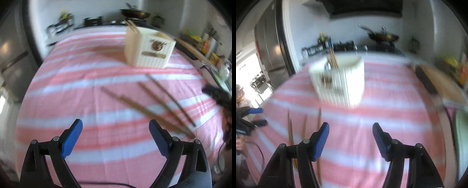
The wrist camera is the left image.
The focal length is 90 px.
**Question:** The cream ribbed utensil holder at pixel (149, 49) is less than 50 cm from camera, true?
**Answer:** Yes

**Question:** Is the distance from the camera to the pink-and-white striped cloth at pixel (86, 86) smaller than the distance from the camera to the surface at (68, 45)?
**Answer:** Yes

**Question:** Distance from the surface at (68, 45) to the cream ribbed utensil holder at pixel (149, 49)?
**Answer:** Approximately 458 mm

